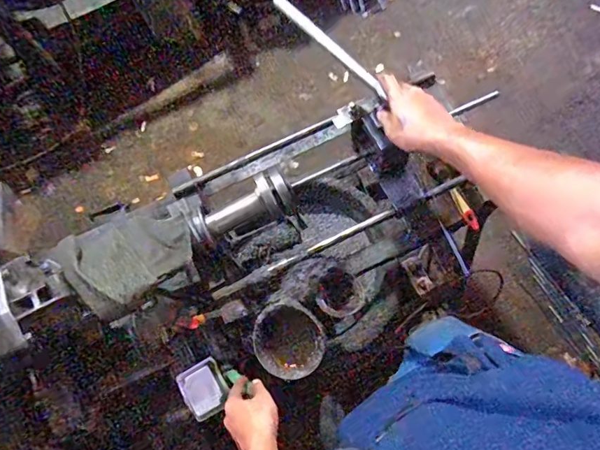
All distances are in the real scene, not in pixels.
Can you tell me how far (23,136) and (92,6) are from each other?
502 mm

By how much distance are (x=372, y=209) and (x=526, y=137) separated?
73.9cm

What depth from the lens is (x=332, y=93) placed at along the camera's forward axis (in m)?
1.663

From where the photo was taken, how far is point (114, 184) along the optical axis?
161.1 cm

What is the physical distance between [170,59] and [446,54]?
100.0 cm

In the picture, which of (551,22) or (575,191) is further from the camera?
(551,22)

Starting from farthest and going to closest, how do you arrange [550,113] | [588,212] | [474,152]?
[550,113]
[474,152]
[588,212]

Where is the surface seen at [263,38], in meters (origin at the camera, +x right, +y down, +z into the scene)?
(-0.123, -0.655, 1.629)

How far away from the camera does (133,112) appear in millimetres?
1682

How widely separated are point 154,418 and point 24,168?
995mm

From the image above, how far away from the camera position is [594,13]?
65.38 inches

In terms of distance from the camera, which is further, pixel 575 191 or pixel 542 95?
pixel 542 95

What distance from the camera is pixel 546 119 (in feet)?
5.176

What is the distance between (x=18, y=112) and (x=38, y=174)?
21.4cm

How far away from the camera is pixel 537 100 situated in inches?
62.81

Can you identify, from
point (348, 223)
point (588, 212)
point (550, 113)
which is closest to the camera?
point (588, 212)

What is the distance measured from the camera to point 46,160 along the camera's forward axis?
64.41 inches

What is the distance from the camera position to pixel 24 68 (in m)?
1.557

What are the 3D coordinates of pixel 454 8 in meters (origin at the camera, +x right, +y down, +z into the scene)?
(0.583, -0.816, 1.709)

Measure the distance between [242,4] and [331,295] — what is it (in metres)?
1.207

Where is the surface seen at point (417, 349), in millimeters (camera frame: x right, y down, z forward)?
(173, 182, 658)

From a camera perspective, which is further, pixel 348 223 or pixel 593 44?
pixel 593 44

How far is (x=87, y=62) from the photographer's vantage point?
62.13 inches
